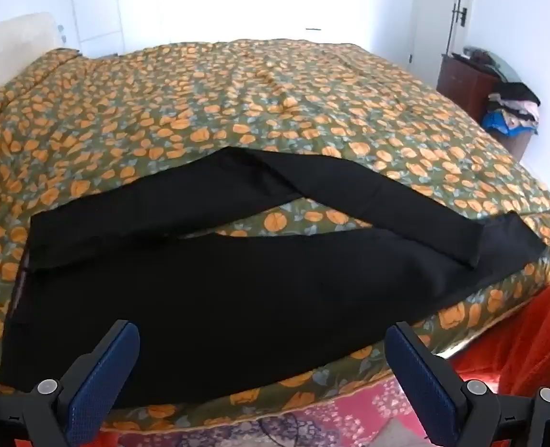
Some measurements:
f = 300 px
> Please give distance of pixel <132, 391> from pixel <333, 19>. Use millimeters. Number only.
2800
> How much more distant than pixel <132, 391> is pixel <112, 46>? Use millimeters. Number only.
1554
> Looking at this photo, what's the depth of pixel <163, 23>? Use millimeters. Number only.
1823
